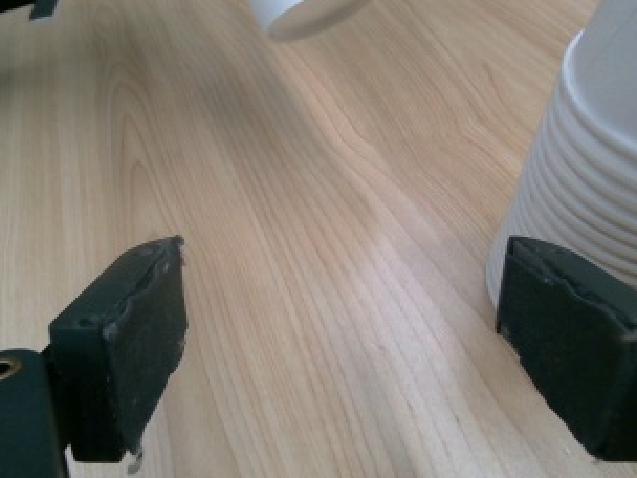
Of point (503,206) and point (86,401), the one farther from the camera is point (503,206).
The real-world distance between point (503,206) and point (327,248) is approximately 8.9 cm.
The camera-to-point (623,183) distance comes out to 11.1 cm.
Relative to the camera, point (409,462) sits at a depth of 16.3 cm.
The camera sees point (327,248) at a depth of 22.1 cm.
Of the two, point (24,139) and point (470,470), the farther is point (24,139).
